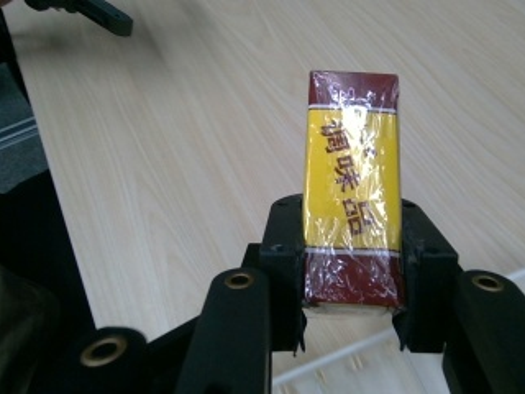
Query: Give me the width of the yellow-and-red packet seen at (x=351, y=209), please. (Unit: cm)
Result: ~2.3 cm
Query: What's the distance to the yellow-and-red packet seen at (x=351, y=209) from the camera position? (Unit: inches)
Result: ~3.4 in
